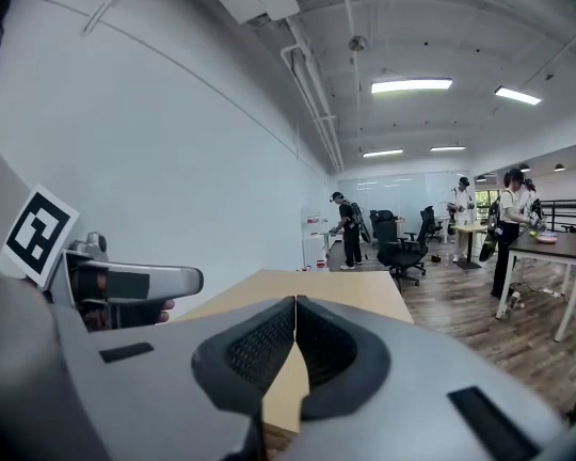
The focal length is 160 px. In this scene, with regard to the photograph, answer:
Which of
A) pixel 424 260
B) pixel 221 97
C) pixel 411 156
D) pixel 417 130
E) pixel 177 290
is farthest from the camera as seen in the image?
pixel 411 156

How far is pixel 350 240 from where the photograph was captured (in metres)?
3.072

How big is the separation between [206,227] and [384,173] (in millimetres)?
5014

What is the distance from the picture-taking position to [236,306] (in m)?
0.754

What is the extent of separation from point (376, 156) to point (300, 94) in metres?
3.205

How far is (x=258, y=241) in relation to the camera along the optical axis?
51.79 inches

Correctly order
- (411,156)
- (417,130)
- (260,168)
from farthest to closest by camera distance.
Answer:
1. (411,156)
2. (417,130)
3. (260,168)

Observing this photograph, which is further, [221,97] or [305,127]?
[305,127]

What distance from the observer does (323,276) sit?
1.065 meters

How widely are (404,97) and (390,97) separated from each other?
311mm

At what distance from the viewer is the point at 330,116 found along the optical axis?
1952 mm

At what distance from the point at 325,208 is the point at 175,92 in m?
3.859

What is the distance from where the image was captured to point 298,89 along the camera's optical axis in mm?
2057

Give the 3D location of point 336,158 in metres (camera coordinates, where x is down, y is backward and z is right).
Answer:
(-1.911, -3.895, 1.285)

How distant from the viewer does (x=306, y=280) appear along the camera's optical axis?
1041mm

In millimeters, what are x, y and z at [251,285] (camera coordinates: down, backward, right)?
(356, -1013, -238)

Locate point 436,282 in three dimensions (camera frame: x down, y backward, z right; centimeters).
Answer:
(78.7, -172.8, 209.3)

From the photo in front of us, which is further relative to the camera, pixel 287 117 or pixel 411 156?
pixel 411 156

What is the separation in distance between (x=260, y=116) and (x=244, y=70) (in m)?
0.462

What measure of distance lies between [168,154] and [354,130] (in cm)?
483.4

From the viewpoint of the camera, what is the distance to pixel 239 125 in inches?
41.85

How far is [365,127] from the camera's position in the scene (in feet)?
12.082

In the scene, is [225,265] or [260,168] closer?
[225,265]
